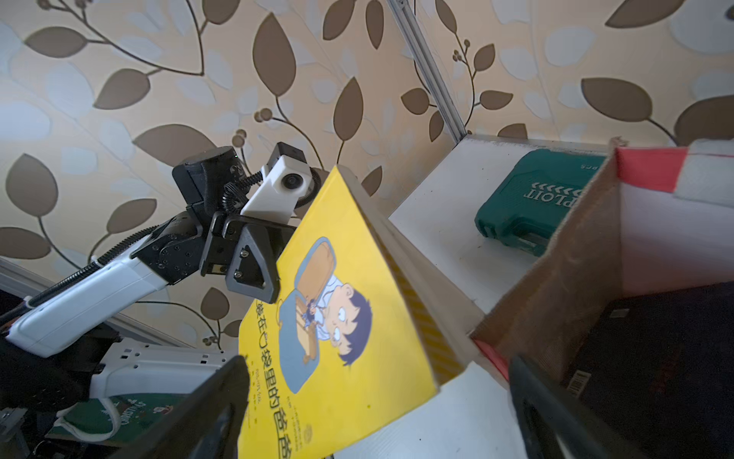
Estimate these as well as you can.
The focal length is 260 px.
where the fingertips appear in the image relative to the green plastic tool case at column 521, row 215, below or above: Below.
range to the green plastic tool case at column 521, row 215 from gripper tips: 425 millimeters.
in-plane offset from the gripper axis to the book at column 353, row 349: 12 millimeters left; 37 millimeters down.
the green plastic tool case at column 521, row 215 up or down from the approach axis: Down.
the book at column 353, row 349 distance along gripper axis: 39 millimeters.
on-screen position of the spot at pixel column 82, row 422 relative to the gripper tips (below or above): Below.
